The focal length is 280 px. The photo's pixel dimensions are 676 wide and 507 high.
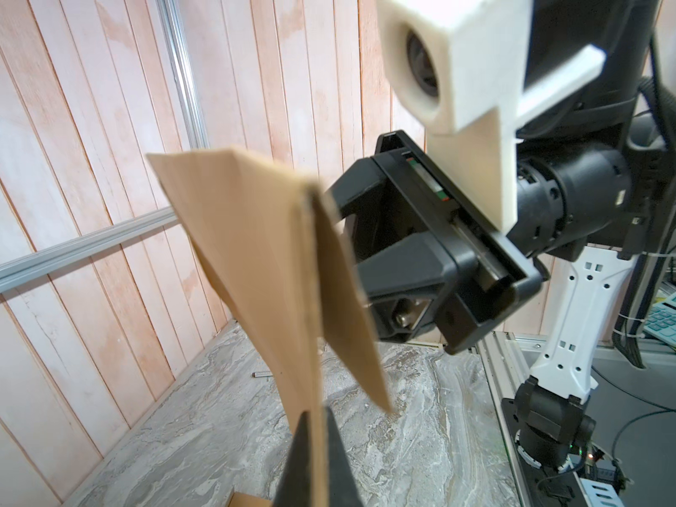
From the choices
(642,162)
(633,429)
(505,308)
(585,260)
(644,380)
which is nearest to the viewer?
(505,308)

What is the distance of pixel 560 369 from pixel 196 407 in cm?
67.1

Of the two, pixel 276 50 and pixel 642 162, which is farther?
pixel 276 50

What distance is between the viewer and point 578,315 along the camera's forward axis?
401 millimetres

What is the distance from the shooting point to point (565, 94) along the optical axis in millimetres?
84

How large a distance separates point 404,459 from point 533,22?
56.7cm

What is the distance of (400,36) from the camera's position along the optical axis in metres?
0.08

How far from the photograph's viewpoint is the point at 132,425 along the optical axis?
582mm

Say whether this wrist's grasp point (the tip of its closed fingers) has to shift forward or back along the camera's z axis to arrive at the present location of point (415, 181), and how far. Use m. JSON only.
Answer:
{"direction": "forward", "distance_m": 0.031}

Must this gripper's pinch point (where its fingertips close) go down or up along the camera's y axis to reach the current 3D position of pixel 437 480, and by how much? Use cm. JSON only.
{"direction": "down", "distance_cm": 28.6}

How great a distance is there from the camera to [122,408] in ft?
1.85

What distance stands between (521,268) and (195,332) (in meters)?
0.84

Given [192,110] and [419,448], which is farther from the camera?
[192,110]

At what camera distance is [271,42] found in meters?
0.65

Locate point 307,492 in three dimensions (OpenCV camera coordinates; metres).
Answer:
(-0.007, 0.049, 0.061)

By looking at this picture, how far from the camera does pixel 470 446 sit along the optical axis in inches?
19.91

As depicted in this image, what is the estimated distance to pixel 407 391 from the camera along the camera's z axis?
2.013 feet

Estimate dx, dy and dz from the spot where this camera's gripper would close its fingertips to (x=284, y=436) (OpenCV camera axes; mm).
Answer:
(-97, 276, 435)

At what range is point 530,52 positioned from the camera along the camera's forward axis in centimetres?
7.6

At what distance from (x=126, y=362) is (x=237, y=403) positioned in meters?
0.25

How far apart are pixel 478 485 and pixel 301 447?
0.53m

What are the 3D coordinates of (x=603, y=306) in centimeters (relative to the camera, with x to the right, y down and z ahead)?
(33.1, 6.3, 38.2)

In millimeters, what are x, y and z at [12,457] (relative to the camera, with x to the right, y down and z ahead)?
(-510, 299, 395)

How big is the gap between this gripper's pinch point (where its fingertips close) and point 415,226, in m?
0.08

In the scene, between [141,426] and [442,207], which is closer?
[442,207]

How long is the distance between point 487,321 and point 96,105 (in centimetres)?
73.7

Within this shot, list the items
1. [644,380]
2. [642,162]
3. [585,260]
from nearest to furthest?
[642,162] < [585,260] < [644,380]
